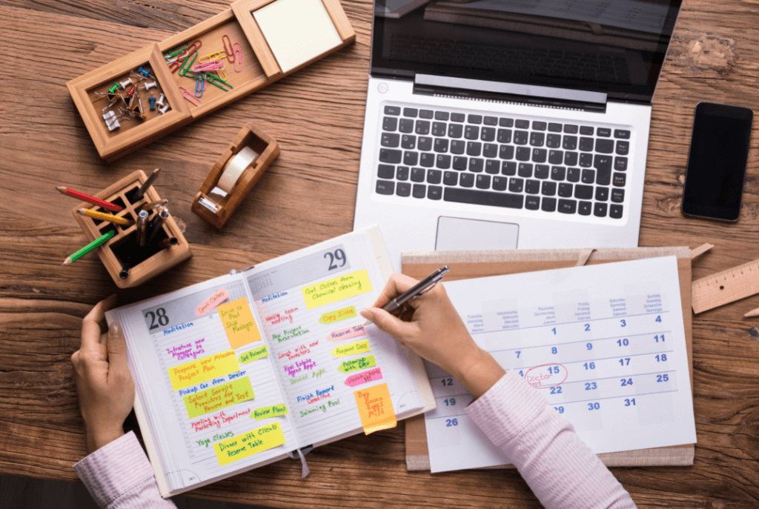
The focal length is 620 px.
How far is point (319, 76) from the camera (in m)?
0.718
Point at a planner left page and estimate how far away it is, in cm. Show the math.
Pixel: (204, 383)
Edge pixels: (181, 290), (227, 476)
Span in pixels = sqrt((227 - 181)**2 + (476 - 290)**2) = 192 px
Real span ~ 20.8 cm
Distance = focal length * real span / span in pixels = 620 * 20.8 / 192 = 67.2 cm
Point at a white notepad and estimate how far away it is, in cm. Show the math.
Pixel: (265, 363)
Edge pixels: (138, 413), (390, 270)
Span in pixels = sqrt((390 - 138)**2 + (413 - 270)**2) = 290 px
Real span ~ 31.7 cm
Distance = focal length * real span / span in pixels = 620 * 31.7 / 290 = 67.8 cm
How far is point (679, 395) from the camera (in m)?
0.683
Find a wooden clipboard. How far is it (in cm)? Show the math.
Pixel: (547, 263)
Edge pixels: (404, 273), (691, 370)
Span in pixels = sqrt((691 - 404)**2 + (370 - 273)**2) = 303 px
Real span ~ 33.8 cm
Distance = focal length * real span / span in pixels = 620 * 33.8 / 303 = 69.2 cm
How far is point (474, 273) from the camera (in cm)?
69.2
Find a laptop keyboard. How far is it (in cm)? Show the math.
Pixel: (502, 162)
Edge pixels: (379, 149), (625, 173)
Span in pixels = sqrt((625 - 379)**2 + (173 - 149)**2) = 247 px
Real span ~ 28.1 cm
Distance = focal length * real span / span in pixels = 620 * 28.1 / 247 = 70.5 cm
